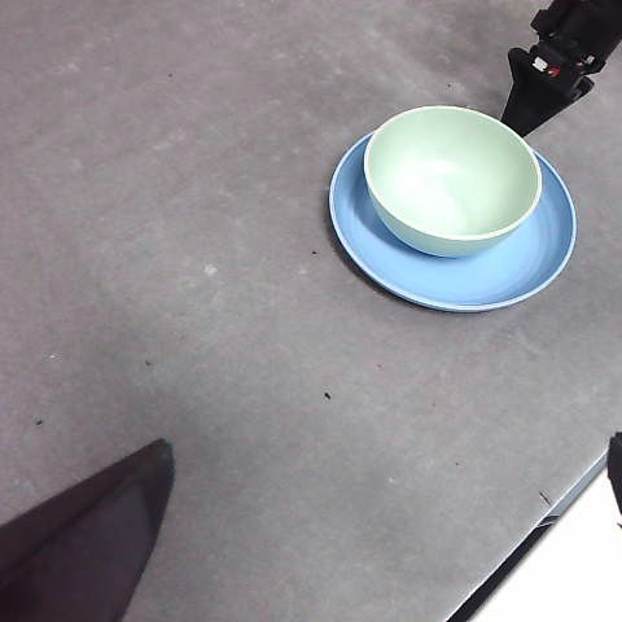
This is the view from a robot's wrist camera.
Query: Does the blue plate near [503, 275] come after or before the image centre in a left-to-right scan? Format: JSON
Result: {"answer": "after"}
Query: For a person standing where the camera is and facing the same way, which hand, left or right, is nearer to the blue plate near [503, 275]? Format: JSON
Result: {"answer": "right"}
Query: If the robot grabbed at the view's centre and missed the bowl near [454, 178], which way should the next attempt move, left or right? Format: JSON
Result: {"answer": "right"}
